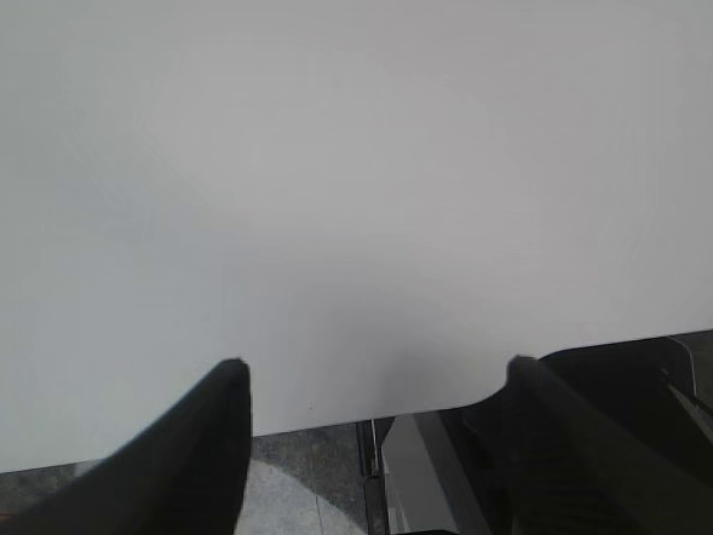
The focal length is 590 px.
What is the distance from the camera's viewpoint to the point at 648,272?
1.113 feet

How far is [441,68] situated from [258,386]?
20.5 centimetres

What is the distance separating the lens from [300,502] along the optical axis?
4.212ft

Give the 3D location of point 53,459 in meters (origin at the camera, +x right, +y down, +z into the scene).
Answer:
(-0.168, 0.106, 0.340)

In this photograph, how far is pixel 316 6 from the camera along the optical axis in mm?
325

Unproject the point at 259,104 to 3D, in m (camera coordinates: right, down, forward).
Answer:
(-0.054, -0.090, 0.328)

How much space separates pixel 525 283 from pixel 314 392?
0.14m

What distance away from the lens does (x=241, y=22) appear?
0.33 m

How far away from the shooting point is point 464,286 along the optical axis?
33.8 cm

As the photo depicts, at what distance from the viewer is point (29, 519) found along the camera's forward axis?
0.227 feet

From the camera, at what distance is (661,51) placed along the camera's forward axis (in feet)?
1.08

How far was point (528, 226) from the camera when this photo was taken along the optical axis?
336mm

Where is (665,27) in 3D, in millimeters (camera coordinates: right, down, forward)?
(173, -135, 329)

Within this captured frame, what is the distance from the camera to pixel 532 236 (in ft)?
1.10

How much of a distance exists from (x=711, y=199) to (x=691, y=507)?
31.9 cm

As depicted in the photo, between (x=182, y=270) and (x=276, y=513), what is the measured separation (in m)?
1.08

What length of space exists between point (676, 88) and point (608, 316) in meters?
0.13

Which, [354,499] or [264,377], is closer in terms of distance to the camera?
[264,377]

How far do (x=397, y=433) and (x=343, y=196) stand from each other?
2.715ft

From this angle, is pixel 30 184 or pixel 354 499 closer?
pixel 30 184

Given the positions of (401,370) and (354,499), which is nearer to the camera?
(401,370)
